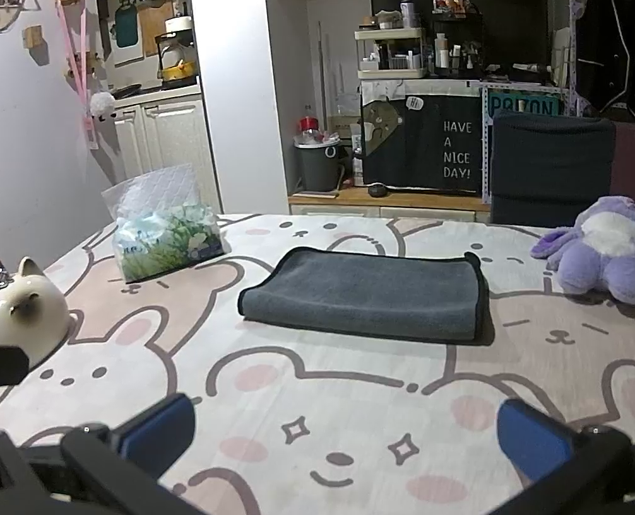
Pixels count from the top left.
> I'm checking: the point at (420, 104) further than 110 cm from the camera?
Yes
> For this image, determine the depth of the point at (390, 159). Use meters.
About 2.388 m
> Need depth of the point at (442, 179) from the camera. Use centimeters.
About 232.3 cm
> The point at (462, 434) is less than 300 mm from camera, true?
No
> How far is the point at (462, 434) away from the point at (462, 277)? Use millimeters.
About 276 mm
